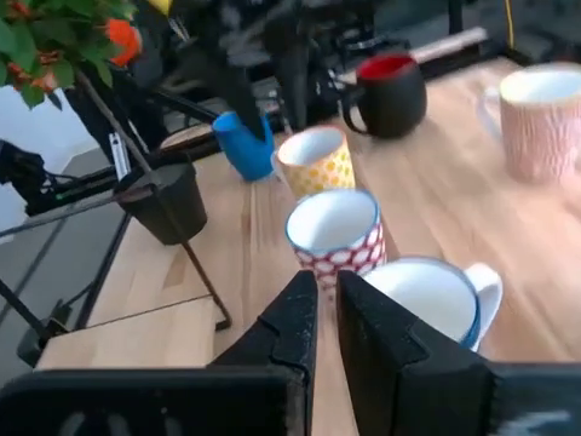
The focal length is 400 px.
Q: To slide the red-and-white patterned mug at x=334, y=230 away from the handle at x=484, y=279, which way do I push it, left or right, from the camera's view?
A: left
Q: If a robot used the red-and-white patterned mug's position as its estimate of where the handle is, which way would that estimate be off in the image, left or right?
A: left
